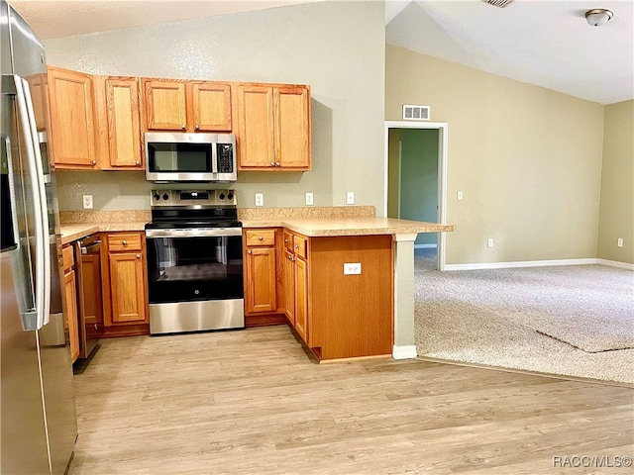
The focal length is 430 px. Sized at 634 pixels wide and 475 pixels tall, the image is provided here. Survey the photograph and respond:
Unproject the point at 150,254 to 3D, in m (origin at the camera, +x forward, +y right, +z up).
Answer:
(3.49, -1.35, -0.14)

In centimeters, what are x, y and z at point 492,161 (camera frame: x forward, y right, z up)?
(621, 253, 109)

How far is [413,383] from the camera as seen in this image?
2.62 meters

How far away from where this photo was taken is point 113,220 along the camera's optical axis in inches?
154

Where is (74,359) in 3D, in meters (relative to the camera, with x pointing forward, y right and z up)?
(2.81, -1.58, -0.80)

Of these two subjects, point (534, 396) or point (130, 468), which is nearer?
point (130, 468)

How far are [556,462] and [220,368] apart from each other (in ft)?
6.51

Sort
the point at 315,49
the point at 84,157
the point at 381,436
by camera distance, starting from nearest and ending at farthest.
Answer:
the point at 381,436, the point at 84,157, the point at 315,49

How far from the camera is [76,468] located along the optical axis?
1.84 m

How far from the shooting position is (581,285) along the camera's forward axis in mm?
5234

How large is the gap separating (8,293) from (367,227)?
2.01 metres

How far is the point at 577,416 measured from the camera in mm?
2230

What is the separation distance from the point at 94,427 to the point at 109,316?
1.48 metres

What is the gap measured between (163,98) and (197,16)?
870 millimetres

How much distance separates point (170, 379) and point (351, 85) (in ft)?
10.0

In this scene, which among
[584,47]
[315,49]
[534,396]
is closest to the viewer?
[534,396]

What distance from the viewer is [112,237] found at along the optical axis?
11.3 ft

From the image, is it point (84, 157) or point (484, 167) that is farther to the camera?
point (484, 167)

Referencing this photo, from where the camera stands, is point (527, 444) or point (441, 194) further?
point (441, 194)

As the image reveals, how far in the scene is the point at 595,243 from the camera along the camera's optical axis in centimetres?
682

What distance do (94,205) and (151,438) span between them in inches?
98.6

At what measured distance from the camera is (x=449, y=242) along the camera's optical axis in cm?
617

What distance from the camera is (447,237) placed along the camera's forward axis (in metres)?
6.17
